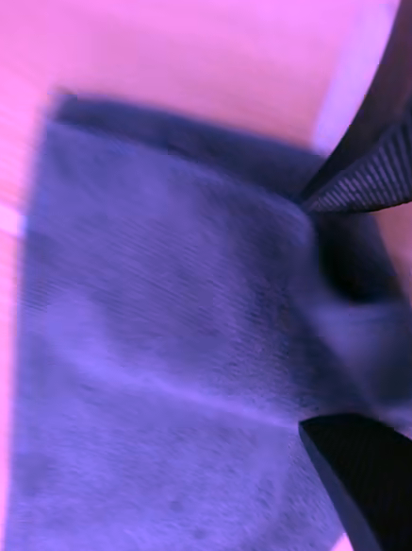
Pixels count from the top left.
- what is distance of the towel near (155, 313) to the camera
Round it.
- roughly 16 cm
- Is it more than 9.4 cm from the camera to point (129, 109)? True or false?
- true
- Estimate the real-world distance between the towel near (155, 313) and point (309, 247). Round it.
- roughly 7 cm
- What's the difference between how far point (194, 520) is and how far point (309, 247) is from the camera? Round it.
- roughly 5 cm
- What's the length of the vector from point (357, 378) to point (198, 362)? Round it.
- roughly 6 cm
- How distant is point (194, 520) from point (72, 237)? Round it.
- roughly 16 cm
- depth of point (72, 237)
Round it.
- roughly 17 cm
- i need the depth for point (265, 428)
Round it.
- roughly 17 cm
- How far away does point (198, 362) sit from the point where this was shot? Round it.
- roughly 16 cm
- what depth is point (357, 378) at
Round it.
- roughly 14 cm
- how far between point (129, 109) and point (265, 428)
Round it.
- roughly 16 cm
